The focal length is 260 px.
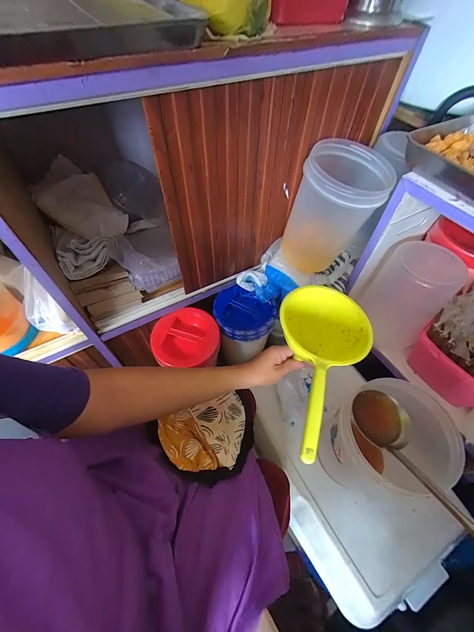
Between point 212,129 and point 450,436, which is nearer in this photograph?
point 450,436

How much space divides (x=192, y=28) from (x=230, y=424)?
0.565 metres

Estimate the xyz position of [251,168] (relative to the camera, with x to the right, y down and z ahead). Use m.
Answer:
(0.028, -0.289, 0.517)

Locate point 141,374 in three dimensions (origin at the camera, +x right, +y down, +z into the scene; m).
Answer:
(-0.138, 0.084, 0.381)

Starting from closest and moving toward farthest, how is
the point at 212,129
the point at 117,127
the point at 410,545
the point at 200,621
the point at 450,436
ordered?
1. the point at 200,621
2. the point at 450,436
3. the point at 212,129
4. the point at 410,545
5. the point at 117,127

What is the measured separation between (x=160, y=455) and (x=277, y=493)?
211mm

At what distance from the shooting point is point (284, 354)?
0.455 meters

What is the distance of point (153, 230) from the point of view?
2.406 feet

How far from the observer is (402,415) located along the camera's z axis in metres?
0.426

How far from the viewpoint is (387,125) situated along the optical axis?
23.50 inches

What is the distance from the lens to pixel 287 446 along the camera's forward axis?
0.576m

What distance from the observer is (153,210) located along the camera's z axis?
0.720 m

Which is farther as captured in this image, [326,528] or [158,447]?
[326,528]

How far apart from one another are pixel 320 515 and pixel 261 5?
2.722ft

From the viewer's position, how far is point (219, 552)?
1.202ft

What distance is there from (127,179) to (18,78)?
0.448 metres

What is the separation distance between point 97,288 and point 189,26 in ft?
1.504

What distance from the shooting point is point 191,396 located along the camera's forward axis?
405mm

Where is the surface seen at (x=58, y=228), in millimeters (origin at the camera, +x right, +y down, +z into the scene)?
(-423, -208, 627)

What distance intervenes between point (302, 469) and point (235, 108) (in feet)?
2.239

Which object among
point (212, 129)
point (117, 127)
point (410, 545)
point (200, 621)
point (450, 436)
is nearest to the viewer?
point (200, 621)

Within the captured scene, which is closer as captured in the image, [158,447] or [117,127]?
[158,447]

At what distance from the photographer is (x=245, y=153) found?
49.4cm
